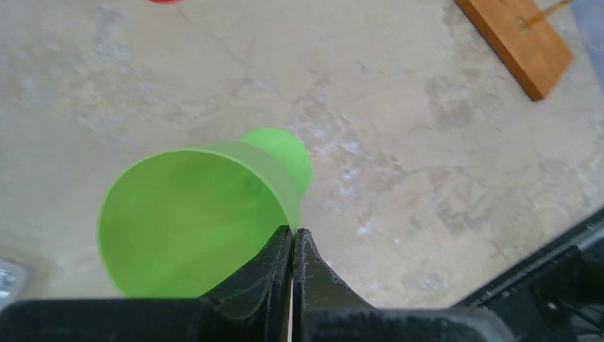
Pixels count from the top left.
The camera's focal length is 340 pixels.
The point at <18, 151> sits 32.0 cm from the camera.
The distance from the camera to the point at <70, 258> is 31.9 cm.
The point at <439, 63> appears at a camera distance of 49.5 cm.
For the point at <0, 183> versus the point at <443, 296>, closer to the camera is the point at <0, 183>.
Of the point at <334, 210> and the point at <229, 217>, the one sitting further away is the point at <334, 210>.
